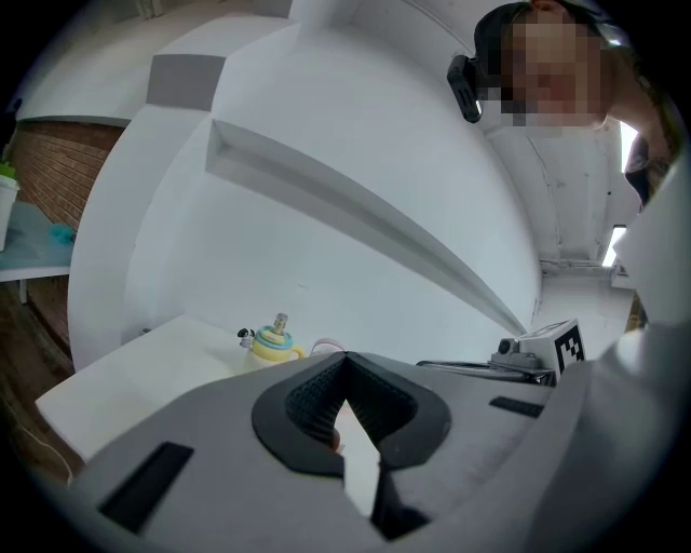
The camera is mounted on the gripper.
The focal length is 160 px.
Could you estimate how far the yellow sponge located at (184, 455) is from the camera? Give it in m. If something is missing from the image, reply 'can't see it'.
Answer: can't see it
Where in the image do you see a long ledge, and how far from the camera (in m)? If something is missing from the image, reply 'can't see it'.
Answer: (355, 204), 0.700 m
